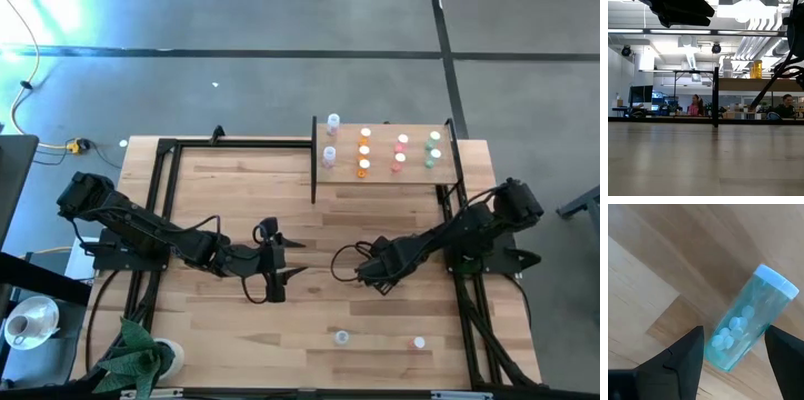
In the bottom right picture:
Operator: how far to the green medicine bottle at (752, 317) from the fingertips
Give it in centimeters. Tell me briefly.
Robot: It measures 1.8 cm.
